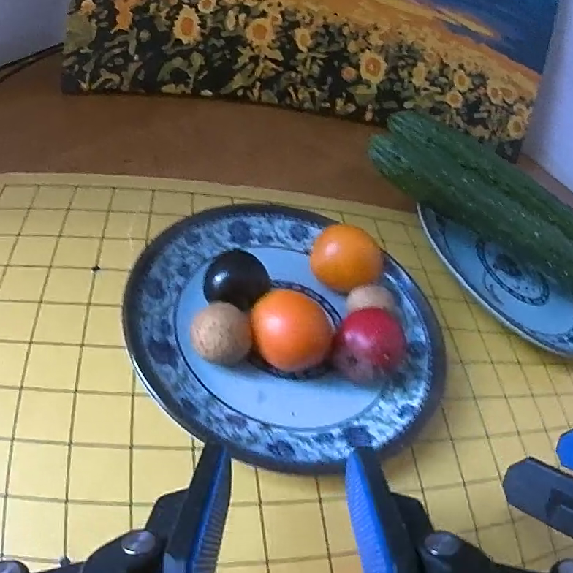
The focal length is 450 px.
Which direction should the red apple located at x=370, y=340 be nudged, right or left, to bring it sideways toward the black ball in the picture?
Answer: left
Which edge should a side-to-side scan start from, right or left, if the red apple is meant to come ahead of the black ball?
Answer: right
